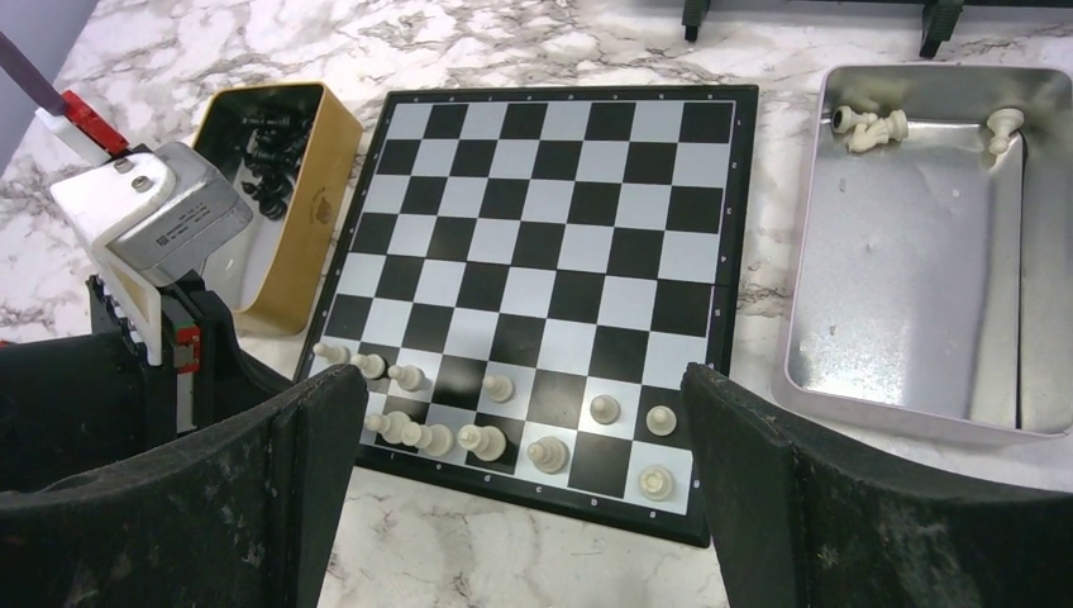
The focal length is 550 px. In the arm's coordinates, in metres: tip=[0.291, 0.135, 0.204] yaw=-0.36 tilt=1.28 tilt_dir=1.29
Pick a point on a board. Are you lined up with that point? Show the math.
Board: pixel (556, 215)
Going straight down, the gripper lands at: (615, 458)
Gap right in the image ≈ -0.029 m
Gap up in the image ≈ 0.155 m
Image right, in the arm's axes = (cos(yaw), sin(yaw)) = (cos(-0.36), sin(-0.36)) = (0.936, -0.352)
Image up, in the arm's axes = (-sin(yaw), cos(yaw)) = (0.352, 0.936)
Move = gap right × image right + gap up × image up = -0.029 × (0.936, -0.352) + 0.155 × (0.352, 0.936) = (0.027, 0.155) m
Goal = tip + move = (0.291, 0.135) + (0.027, 0.155) = (0.318, 0.290) m
Distance to move = √(0.027² + 0.155²) = 0.157 m
Lined up (within 0.02 m)? 0.157 ≥ 0.02, so no
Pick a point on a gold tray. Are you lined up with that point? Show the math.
Gold tray: pixel (320, 202)
Going straight down, the gripper lands at: (615, 458)
Gap right in the image ≈ -0.209 m
Gap up in the image ≈ 0.194 m
Image right, in the arm's axes = (cos(yaw), sin(yaw)) = (cos(-0.36), sin(-0.36)) = (0.936, -0.352)
Image up, in the arm's axes = (-sin(yaw), cos(yaw)) = (0.352, 0.936)
Move = gap right × image right + gap up × image up = -0.209 × (0.936, -0.352) + 0.194 × (0.352, 0.936) = (-0.127, 0.255) m
Goal = tip + move = (0.291, 0.135) + (-0.127, 0.255) = (0.164, 0.390) m
Distance to move = √((-0.127)² + 0.255²) = 0.285 m
Lined up (within 0.02 m)? 0.285 ≥ 0.02, so no
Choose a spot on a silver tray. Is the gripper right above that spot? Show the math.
Silver tray: pixel (912, 279)
Going straight down, the gripper lands at: (615, 458)
Gap right in the image ≈ 0.170 m
Gap up in the image ≈ 0.091 m
Image right, in the arm's axes = (cos(yaw), sin(yaw)) = (cos(-0.36), sin(-0.36)) = (0.936, -0.352)
Image up, in the arm's axes = (-sin(yaw), cos(yaw)) = (0.352, 0.936)
Move = gap right × image right + gap up × image up = 0.170 × (0.936, -0.352) + 0.091 × (0.352, 0.936) = (0.191, 0.025) m
Goal = tip + move = (0.291, 0.135) + (0.191, 0.025) = (0.482, 0.160) m
Distance to move = √(0.191² + 0.025²) = 0.193 m
Lined up (within 0.02 m)? 0.193 ≥ 0.02, so no
